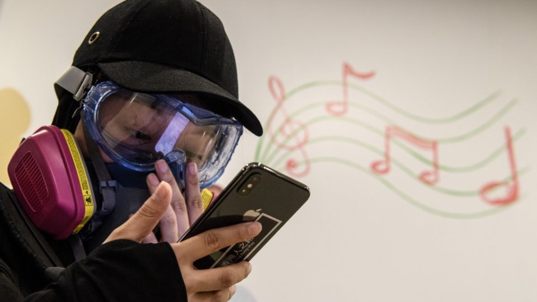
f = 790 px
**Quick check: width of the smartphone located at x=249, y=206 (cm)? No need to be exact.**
7cm.

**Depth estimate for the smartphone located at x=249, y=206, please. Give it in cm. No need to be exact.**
76cm.

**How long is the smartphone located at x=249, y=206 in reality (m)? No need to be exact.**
0.12m.

